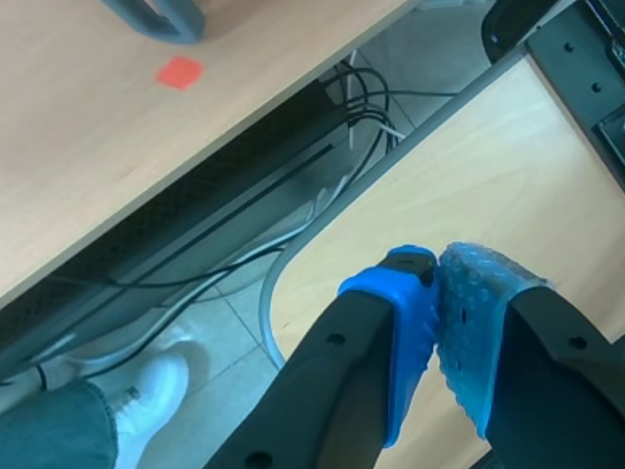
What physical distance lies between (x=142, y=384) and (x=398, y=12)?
85.5 cm

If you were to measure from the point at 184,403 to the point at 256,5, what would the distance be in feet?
2.975

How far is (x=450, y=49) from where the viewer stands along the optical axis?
1.095m

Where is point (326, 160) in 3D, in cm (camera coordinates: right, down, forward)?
(1.6, -8.2, 70.8)

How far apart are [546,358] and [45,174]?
1.332 ft

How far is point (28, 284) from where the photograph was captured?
446mm

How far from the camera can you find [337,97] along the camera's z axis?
0.612 m

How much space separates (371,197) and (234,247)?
46.5 centimetres

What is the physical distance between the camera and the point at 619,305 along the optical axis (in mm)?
384

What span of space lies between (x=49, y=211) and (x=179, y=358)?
73.8 centimetres

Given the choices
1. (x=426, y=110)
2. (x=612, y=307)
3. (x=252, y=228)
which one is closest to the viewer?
(x=612, y=307)

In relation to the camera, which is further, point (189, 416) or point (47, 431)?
point (189, 416)

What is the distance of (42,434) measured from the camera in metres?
0.921

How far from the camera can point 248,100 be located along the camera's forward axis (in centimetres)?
42.0

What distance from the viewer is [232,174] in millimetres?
583

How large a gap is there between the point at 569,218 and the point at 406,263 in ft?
0.991

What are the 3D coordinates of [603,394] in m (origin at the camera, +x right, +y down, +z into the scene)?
(0.037, 0.020, 0.076)

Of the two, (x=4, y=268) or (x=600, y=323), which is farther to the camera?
(x=4, y=268)

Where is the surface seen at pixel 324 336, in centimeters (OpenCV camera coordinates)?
(0.2, 1.5, 9.4)

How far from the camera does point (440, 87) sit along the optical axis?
109.2cm

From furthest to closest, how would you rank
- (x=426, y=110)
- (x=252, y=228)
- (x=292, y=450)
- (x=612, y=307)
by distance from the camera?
1. (x=426, y=110)
2. (x=252, y=228)
3. (x=612, y=307)
4. (x=292, y=450)

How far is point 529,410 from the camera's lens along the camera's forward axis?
0.095 metres

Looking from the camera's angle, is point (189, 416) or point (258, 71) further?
point (189, 416)
